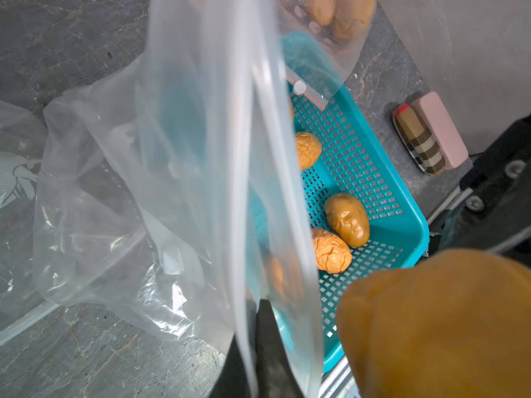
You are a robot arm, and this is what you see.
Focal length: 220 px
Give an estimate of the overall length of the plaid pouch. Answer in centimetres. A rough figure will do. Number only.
16
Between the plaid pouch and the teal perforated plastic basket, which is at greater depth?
plaid pouch
